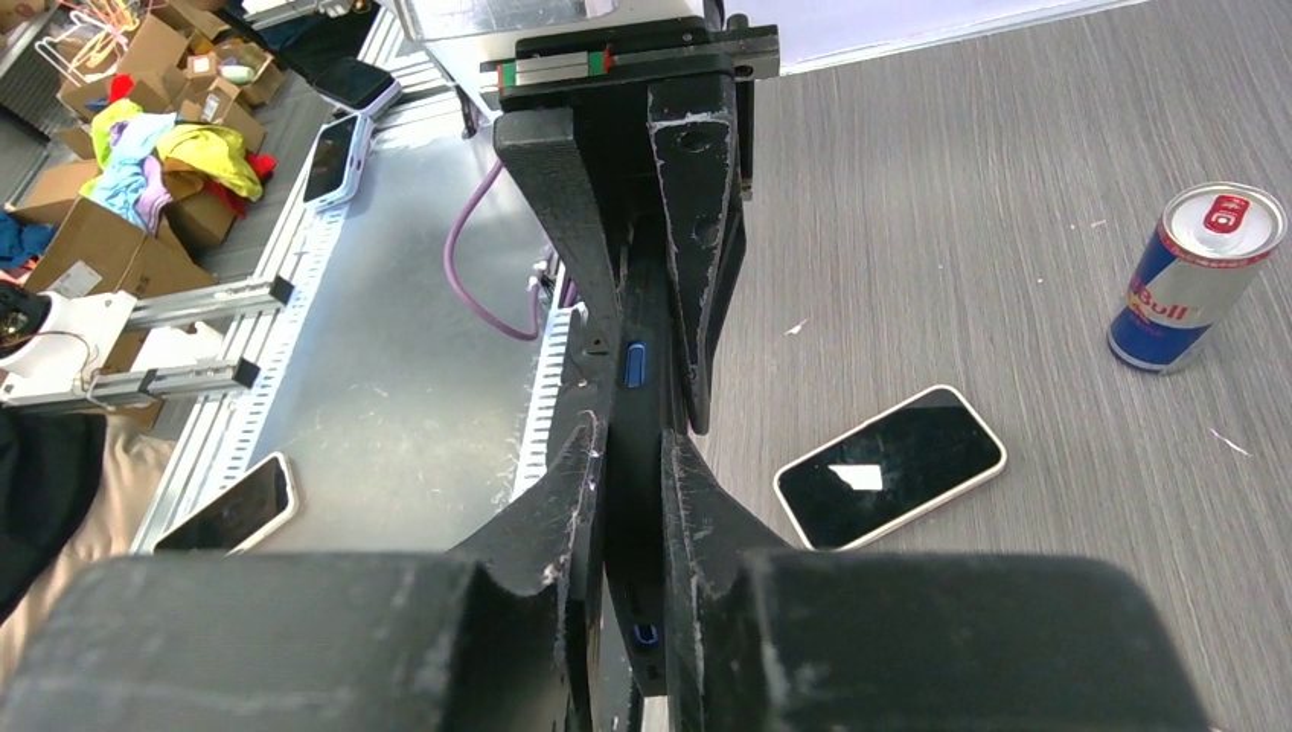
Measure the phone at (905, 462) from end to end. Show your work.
Real size ≈ 15.1 cm
Endpoints: (793, 522), (983, 421)
Apparent size = √((983 - 793)² + (522 - 421)²) = 215 px
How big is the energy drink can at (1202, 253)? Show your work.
Real size ≈ 13.1 cm
Endpoints: (1127, 364), (1248, 186)
Apparent size = √((1248 - 1127)² + (364 - 186)²) = 215 px
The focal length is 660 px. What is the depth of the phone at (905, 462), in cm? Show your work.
Distance from the camera = focal length · real size / apparent size = 660 · 15.1 / 215 = 46.4 cm
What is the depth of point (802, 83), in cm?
69.4
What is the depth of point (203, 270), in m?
2.34
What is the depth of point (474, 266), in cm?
72.7
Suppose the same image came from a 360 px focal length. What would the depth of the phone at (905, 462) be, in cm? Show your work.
Distance from the camera = focal length · real size / apparent size = 360 · 15.1 / 215 = 25.3 cm
